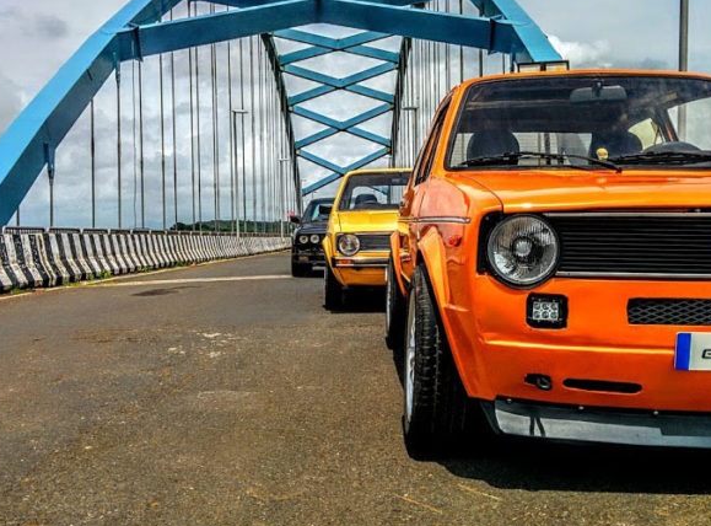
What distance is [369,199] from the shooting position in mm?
8932

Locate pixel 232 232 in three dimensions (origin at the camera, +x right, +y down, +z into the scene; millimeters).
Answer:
(-6703, -1642, 42624)

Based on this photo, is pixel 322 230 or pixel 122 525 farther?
pixel 322 230

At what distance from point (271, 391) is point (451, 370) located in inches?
61.9

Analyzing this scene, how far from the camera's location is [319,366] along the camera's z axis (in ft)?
16.0

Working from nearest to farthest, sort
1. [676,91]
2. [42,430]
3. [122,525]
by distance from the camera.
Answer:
[122,525] < [42,430] < [676,91]

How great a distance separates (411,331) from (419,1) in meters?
28.5

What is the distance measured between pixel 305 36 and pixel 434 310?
146 feet

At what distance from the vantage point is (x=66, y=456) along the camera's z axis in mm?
3010

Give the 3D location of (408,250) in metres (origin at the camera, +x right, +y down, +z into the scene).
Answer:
(0.27, -0.07, 4.10)

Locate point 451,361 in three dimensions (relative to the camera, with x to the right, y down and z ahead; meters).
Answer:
(0.34, 0.35, 2.84)

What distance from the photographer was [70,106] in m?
20.1

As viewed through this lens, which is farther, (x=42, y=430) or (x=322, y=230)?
(x=322, y=230)

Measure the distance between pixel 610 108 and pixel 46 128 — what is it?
1716cm

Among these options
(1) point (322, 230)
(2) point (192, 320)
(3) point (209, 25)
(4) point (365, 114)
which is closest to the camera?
(2) point (192, 320)

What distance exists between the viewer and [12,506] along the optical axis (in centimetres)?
247

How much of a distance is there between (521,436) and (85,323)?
535 cm

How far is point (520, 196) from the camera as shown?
2621 mm

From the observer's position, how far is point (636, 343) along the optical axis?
8.03 feet

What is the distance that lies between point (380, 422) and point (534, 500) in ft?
3.57

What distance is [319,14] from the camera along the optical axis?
1082 inches

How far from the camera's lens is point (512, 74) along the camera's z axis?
162 inches

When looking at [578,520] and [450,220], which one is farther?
[450,220]
